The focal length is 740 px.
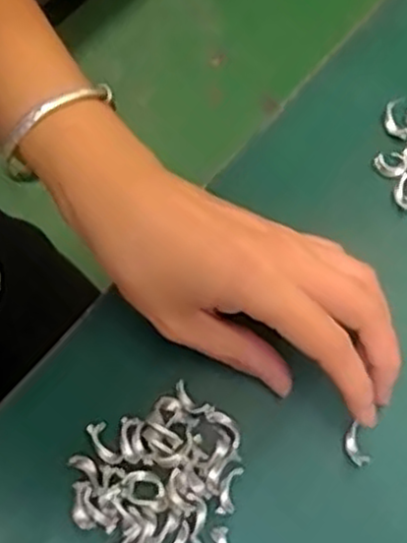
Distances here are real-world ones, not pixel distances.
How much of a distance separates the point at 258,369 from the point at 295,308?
0.04 metres

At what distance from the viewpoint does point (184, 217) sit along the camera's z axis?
0.953 feet

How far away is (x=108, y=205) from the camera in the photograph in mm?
299

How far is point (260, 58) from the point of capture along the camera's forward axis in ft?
4.00

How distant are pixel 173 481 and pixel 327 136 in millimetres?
177

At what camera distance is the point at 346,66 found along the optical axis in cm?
37.0

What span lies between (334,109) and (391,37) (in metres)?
0.05

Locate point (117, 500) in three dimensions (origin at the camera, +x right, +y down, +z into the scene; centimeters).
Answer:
(-3.5, 9.3, 30.3)

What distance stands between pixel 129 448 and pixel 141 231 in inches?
3.60

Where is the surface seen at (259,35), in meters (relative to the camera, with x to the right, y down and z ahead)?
(0.093, -0.391, 1.232)

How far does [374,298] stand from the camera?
0.966 ft

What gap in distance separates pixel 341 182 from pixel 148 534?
0.593 feet

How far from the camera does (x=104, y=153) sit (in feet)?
1.04

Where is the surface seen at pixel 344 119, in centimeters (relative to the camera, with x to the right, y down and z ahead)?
(6.9, -7.4, 36.1)

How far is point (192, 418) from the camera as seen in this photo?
31.2cm

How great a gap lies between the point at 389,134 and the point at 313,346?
12.7 centimetres

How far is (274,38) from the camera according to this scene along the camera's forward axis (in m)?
1.23

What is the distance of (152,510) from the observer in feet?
0.99
